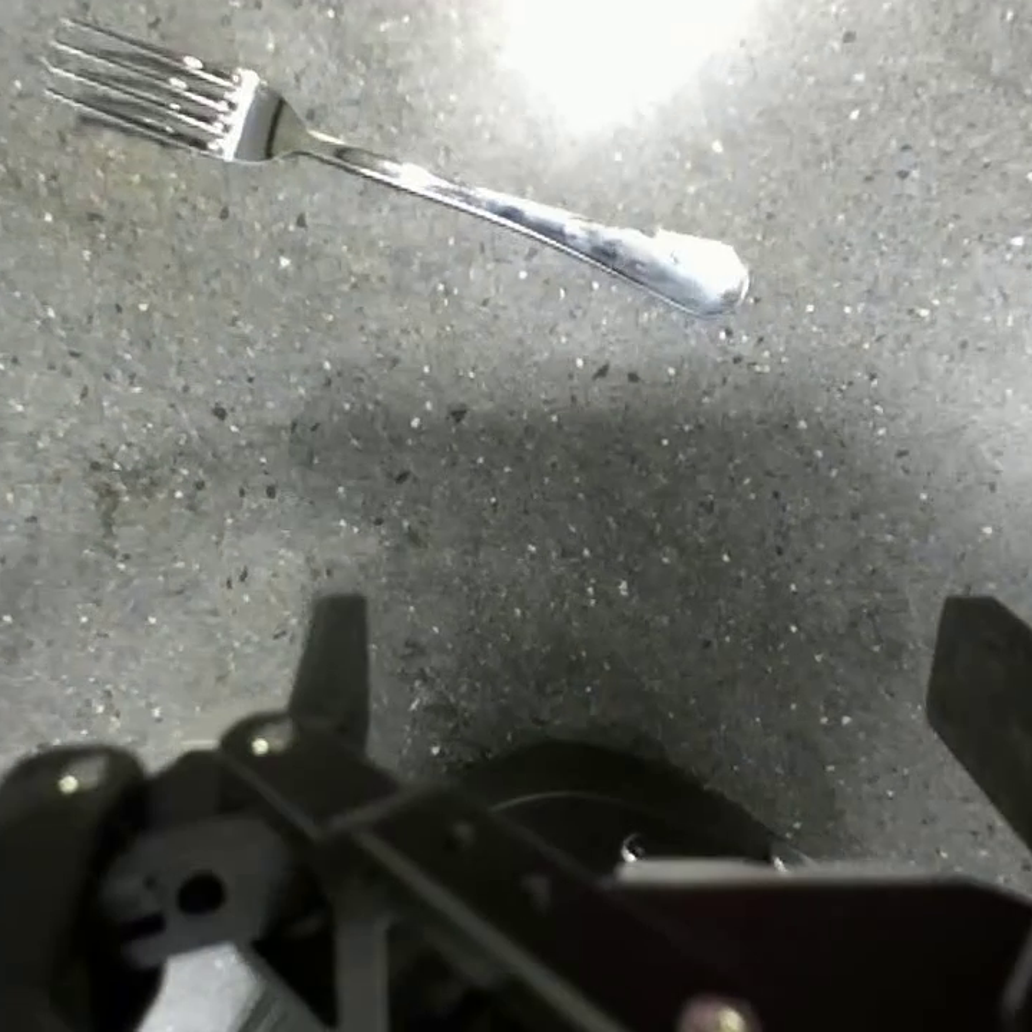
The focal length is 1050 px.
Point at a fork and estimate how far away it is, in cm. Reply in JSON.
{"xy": [498, 207], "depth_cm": 29.5}
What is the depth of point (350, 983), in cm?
9.8
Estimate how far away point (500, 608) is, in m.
0.328
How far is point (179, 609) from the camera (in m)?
0.337
